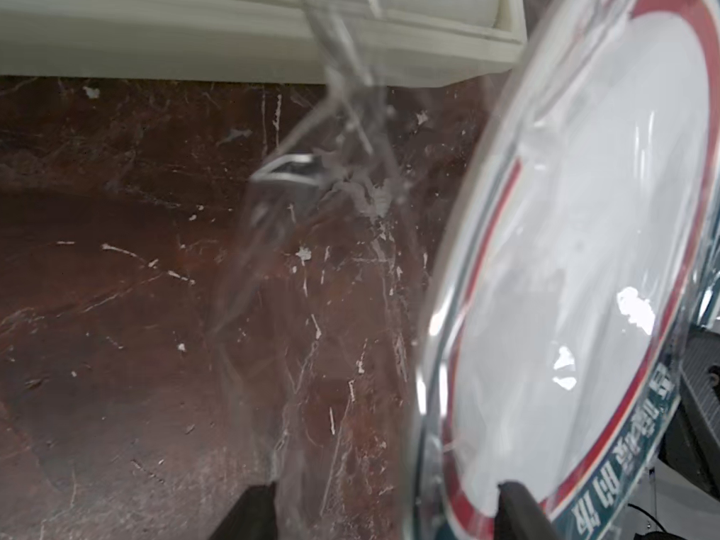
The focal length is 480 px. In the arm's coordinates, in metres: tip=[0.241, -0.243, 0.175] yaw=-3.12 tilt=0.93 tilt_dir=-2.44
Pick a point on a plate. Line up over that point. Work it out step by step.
Plate: at (602, 212)
Going straight down, the gripper lands at: (114, 380)
Error right in the picture ≈ 0.052 m
Error up in the picture ≈ 0.057 m
Picture right, in the arm's axes = (cos(yaw), sin(yaw)) = (cos(-3.12), sin(-3.12)) = (-1.000, -0.022)
Picture up, in the arm's axes = (-sin(yaw), cos(yaw)) = (0.022, -1.000)
Move = error right · picture right + error up · picture up = 0.052 · (-1.000, -0.022) + 0.057 · (0.022, -1.000) = (-0.051, -0.058) m
Goal = tip + move = (0.241, -0.243) + (-0.051, -0.058) = (0.190, -0.301) m
Distance to move = √((-0.051)² + (-0.058)²) = 0.077 m
Lined up already (within 0.02 m)? 0.077 ≥ 0.02, so no
